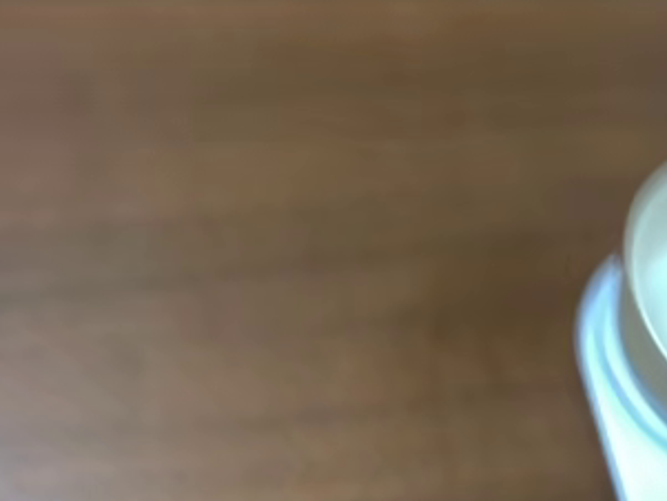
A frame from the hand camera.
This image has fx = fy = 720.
The estimated depth of the surface at <87, 45> from the camera is 51.9 centimeters.
The estimated depth of the surface at <337, 428> from the camera is 37.8 centimeters.
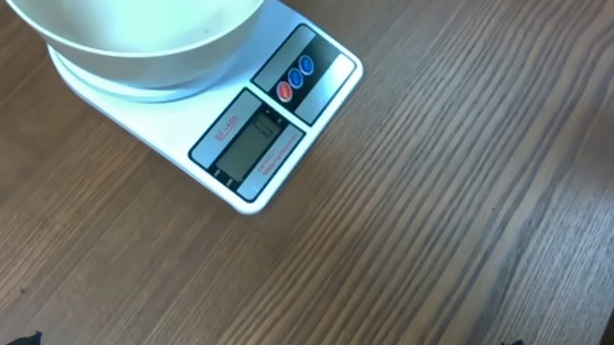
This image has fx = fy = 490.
The estimated depth of the surface at <91, 79> from the camera is 32.0 centimeters.
The estimated depth of the surface at <50, 136> from the camera is 33.8 centimeters.
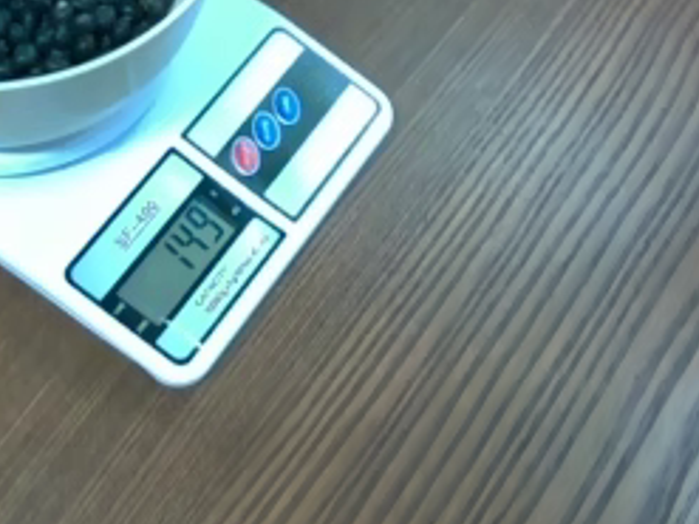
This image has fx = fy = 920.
The estimated depth of the surface at <309, 429> from the camera is 34.0 centimeters.
The estimated depth of the surface at <165, 160> from the camera is 34.6 centimeters.
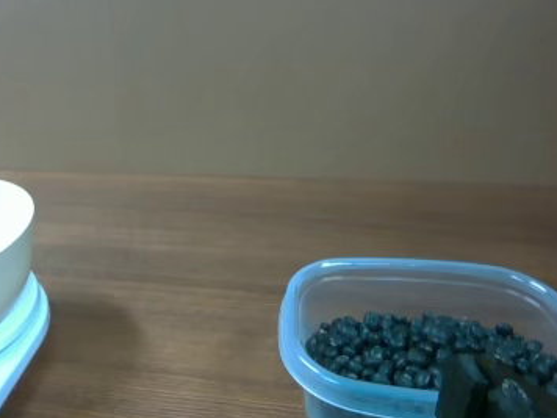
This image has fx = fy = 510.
The estimated depth of the surface at <74, 362> from the camera is 34.8 centimeters.
The estimated depth of the surface at <474, 401> from the camera is 9.4 centimeters.
